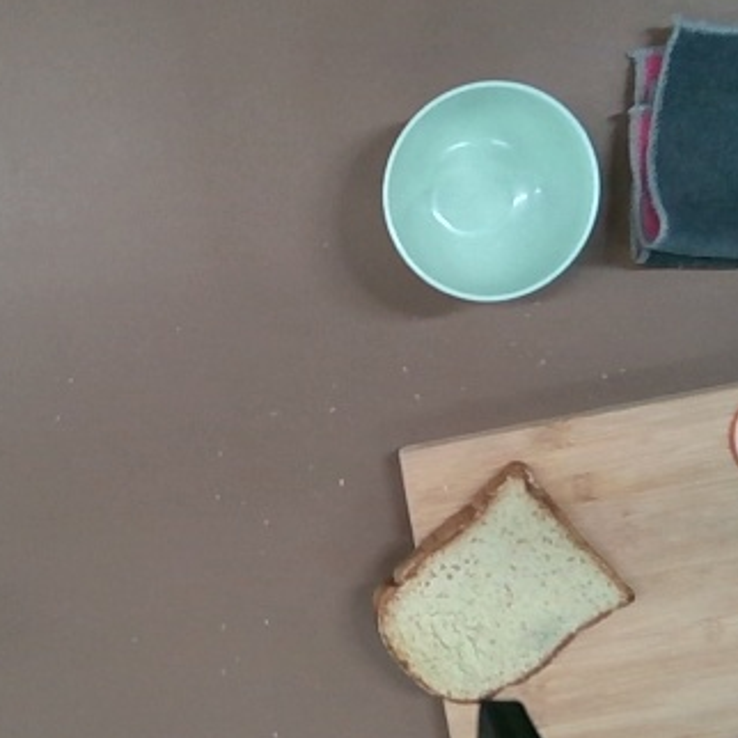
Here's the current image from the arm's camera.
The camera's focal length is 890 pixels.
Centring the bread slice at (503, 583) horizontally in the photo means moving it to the left.
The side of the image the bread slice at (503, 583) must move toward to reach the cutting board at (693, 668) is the right.
